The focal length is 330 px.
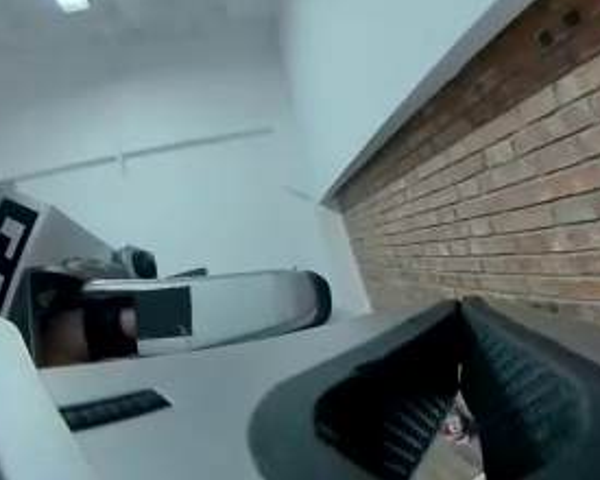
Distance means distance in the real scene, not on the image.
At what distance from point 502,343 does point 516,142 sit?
738 mm

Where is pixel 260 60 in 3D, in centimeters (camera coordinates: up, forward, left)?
(159.0, 295.2, 46.8)

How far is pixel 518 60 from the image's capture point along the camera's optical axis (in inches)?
20.87

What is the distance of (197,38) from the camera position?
295.5 cm

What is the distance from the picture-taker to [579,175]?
0.48 m

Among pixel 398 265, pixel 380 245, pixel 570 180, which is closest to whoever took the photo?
pixel 570 180

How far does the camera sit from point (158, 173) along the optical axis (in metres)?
2.94

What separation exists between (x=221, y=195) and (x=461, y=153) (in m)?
2.35

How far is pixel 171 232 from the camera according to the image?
2.94m

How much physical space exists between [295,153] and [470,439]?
2.41 m

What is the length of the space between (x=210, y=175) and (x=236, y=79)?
2.874 ft

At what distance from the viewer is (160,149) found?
2948mm

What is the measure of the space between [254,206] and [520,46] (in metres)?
2.57

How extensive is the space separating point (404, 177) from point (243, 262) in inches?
73.51

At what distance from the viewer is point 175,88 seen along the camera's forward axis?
295.6 centimetres

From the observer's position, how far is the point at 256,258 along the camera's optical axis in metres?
2.94

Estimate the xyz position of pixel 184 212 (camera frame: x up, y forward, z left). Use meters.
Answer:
(0.190, 2.945, 0.942)

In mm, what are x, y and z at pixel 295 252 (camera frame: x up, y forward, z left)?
(-98, 2931, 37)

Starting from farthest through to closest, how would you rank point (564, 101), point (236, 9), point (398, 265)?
point (236, 9)
point (398, 265)
point (564, 101)

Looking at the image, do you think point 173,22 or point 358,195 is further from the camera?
point 173,22

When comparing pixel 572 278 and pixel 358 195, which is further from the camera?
pixel 358 195

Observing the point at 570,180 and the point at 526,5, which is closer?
the point at 526,5

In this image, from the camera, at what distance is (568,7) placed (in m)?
0.36
